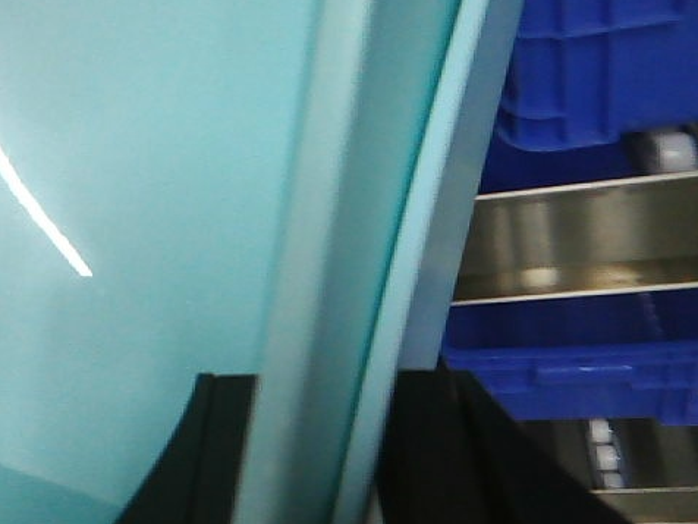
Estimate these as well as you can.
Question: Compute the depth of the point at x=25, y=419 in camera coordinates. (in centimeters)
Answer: Approximately 20 centimeters.

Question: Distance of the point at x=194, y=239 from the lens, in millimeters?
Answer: Approximately 184 millimeters.

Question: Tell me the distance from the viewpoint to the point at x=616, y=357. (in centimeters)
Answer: Approximately 80 centimeters.

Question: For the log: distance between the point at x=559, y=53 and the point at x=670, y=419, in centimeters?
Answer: Approximately 59 centimeters.

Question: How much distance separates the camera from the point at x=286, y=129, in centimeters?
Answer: Approximately 17 centimeters.

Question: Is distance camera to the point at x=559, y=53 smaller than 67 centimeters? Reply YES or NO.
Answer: YES.

